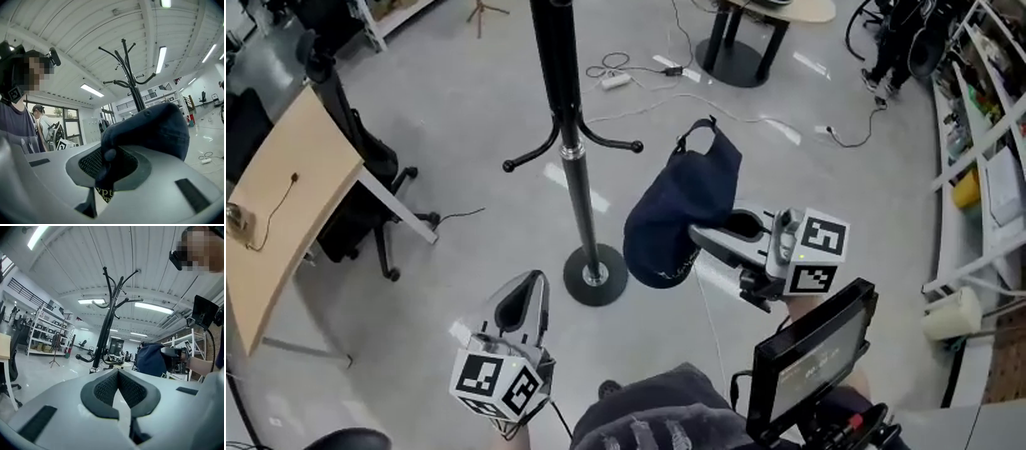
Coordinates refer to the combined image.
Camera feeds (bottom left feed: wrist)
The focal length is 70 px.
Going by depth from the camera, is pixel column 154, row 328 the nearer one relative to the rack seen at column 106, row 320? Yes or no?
No.
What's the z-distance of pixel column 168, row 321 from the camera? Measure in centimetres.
202.4 cm.
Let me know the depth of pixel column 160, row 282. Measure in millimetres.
1052 mm.
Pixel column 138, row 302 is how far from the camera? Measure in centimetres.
160.0 cm.
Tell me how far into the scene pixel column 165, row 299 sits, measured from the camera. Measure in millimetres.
1297 mm.
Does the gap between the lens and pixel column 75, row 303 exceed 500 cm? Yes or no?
No.
